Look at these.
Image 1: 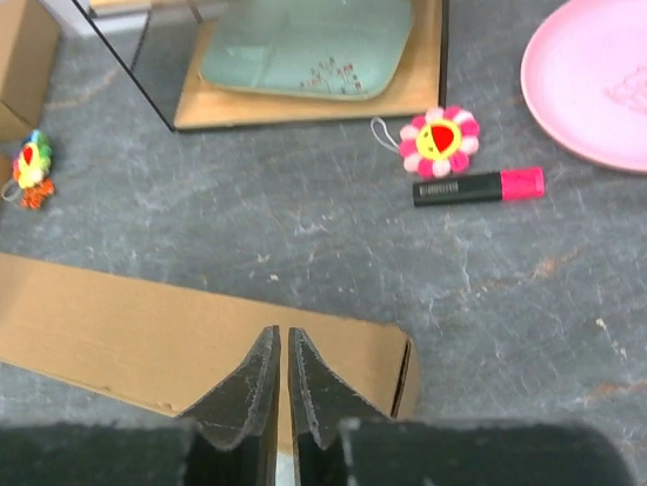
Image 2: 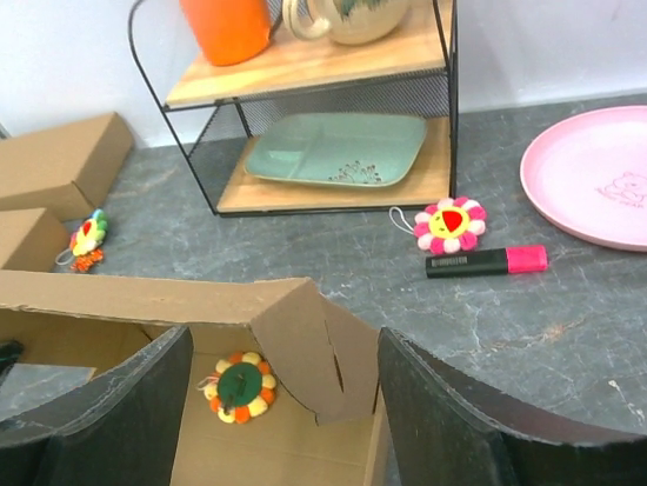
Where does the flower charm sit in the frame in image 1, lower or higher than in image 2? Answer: higher
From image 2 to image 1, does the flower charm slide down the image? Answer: no
